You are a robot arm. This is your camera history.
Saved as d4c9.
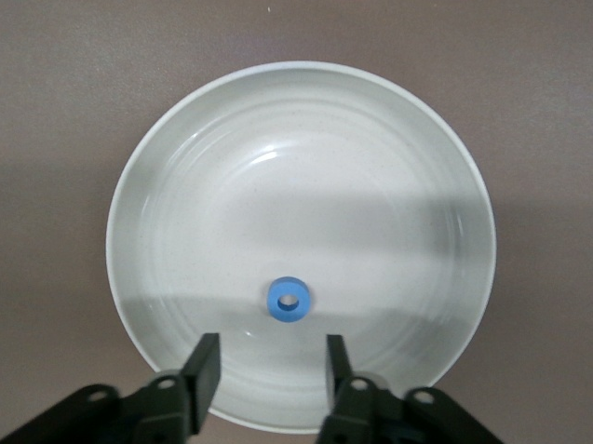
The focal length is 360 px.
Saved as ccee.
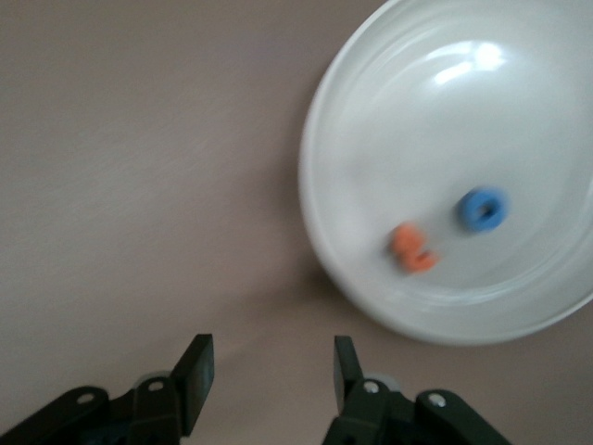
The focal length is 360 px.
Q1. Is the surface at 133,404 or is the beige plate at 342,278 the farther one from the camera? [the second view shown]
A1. the beige plate at 342,278

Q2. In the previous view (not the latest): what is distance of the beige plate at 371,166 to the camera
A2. about 19.4 centimeters

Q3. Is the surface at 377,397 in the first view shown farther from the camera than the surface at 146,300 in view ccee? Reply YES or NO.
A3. NO

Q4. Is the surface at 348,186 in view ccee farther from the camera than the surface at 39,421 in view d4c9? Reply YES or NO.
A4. YES

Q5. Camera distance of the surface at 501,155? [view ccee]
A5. about 20.9 centimeters

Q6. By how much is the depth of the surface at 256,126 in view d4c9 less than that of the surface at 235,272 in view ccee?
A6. 3.4 centimeters

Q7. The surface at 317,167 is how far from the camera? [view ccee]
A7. about 19.0 centimeters

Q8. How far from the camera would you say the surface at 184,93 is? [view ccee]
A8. about 20.2 centimeters

